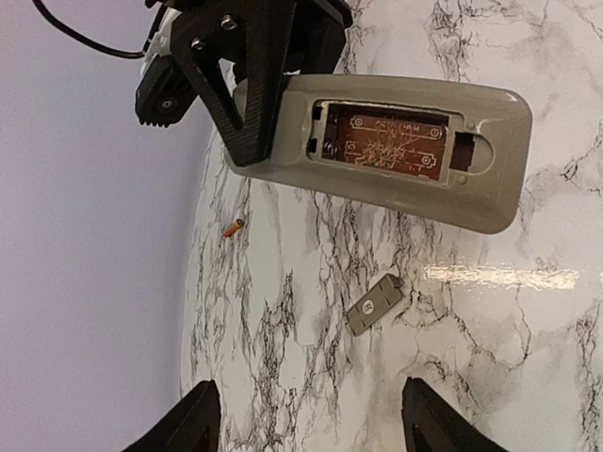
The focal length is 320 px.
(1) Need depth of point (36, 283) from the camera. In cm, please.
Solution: 41.5 centimetres
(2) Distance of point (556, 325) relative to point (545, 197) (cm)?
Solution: 7.5 centimetres
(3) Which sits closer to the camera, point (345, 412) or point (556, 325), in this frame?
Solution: Point (556, 325)
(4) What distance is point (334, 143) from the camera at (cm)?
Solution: 11.1 centimetres
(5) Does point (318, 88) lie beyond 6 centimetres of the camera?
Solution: Yes
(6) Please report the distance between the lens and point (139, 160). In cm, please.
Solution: 54.5 centimetres
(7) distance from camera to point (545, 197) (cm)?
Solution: 15.3 centimetres
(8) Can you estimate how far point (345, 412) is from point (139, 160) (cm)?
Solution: 55.2 centimetres
